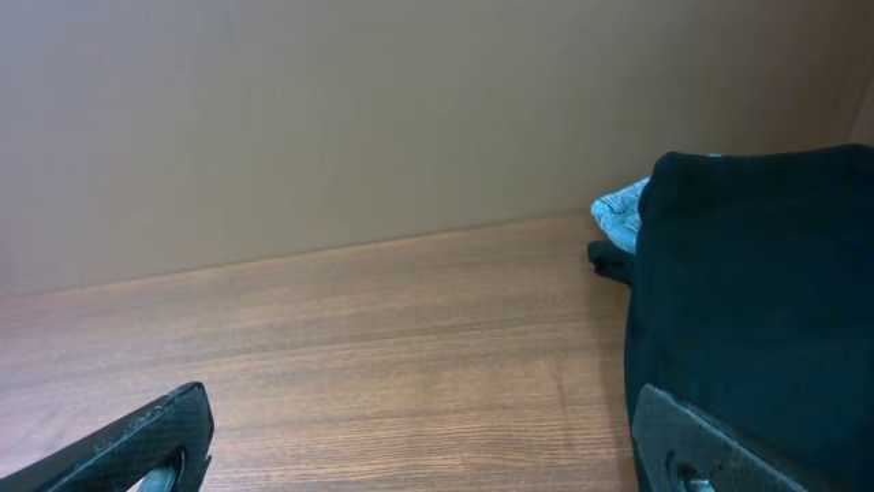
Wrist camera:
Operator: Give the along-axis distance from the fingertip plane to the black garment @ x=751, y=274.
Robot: Around 10 in to go.
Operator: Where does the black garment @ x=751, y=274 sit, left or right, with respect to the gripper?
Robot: From what I can see, right.
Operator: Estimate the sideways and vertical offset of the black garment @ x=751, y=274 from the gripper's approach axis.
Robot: Move 10 in right and 4 in down.
